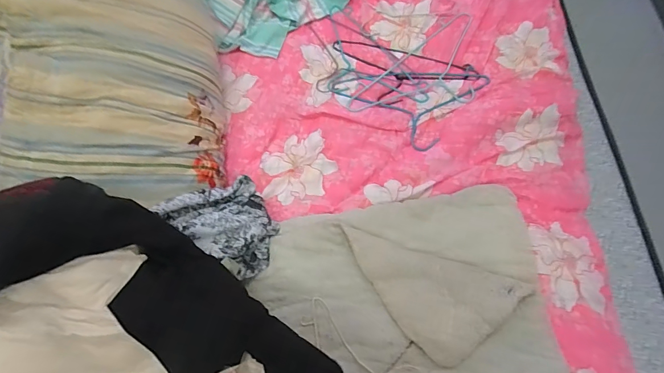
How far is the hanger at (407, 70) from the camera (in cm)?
99.0
